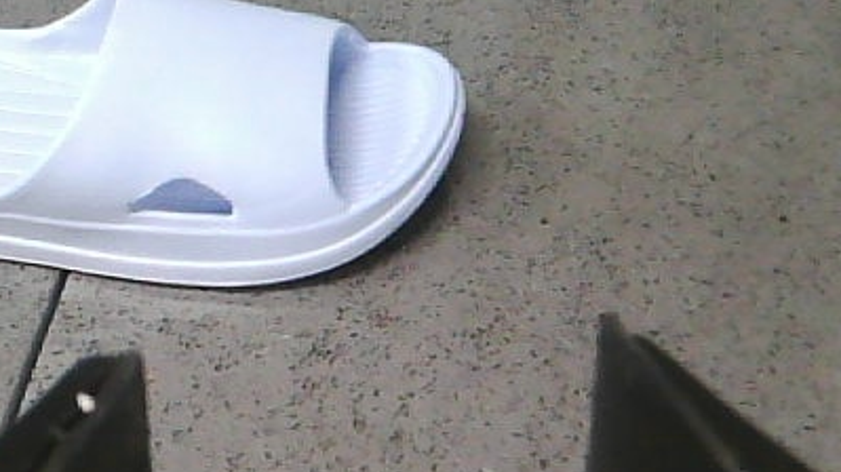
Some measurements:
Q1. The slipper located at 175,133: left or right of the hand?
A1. left

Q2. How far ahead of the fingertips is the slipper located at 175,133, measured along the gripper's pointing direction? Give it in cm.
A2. 19.9

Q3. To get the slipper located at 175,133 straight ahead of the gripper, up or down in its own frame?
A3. down

